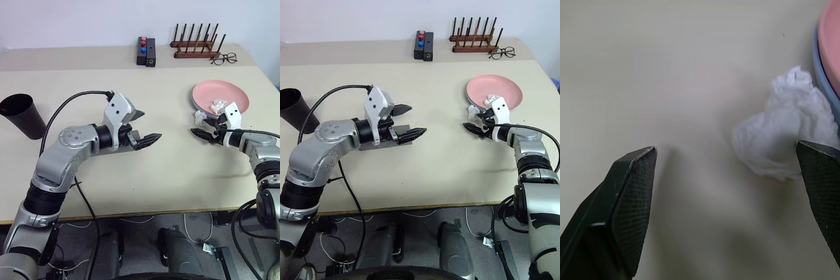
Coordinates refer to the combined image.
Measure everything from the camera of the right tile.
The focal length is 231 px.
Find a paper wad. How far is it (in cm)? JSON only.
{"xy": [785, 140], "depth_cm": 10.7}
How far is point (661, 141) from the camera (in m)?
0.13
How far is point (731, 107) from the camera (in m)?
0.14
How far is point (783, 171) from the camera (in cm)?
10.9
